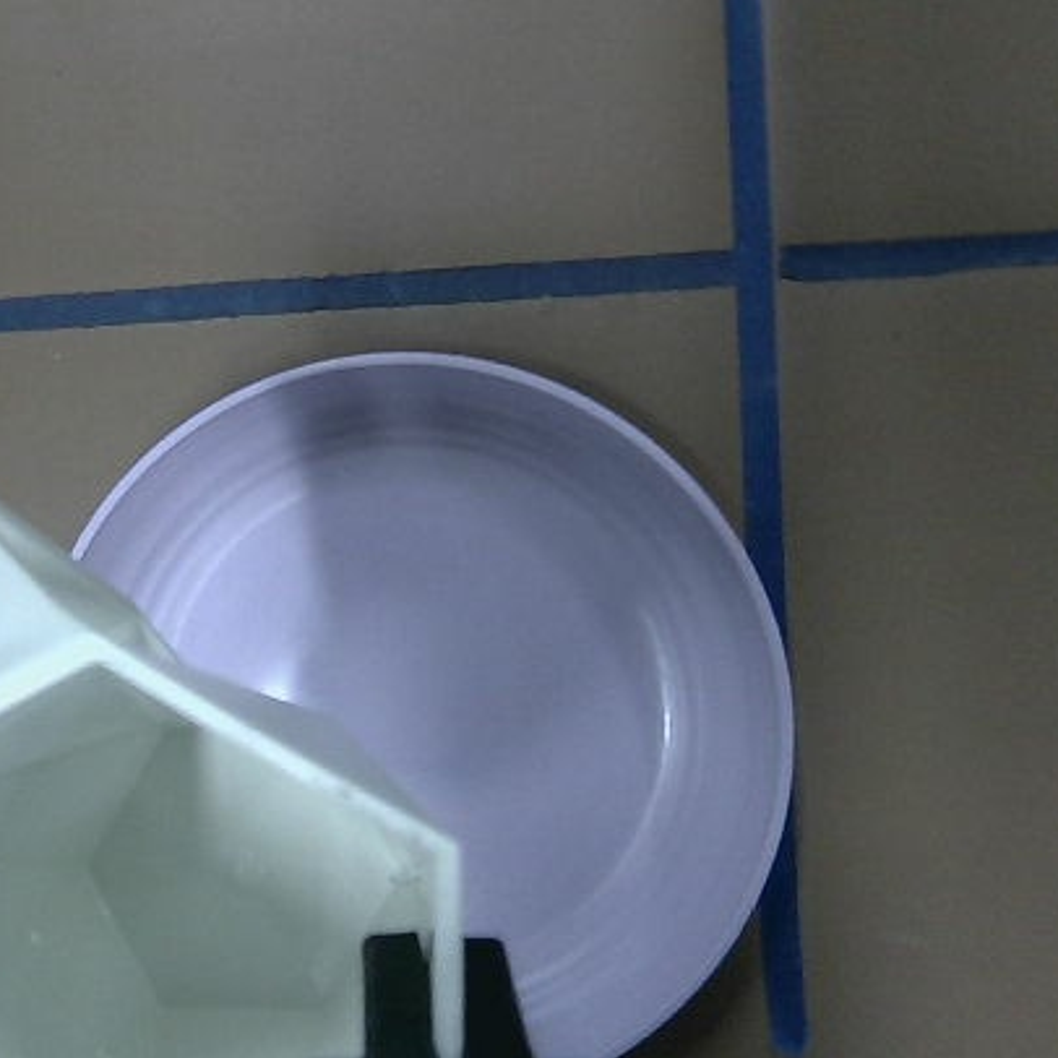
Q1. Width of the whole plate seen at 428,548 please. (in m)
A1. Approx. 0.112 m.

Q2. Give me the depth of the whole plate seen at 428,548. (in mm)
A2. Approx. 330 mm.

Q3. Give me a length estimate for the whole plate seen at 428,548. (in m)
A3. Approx. 0.182 m.

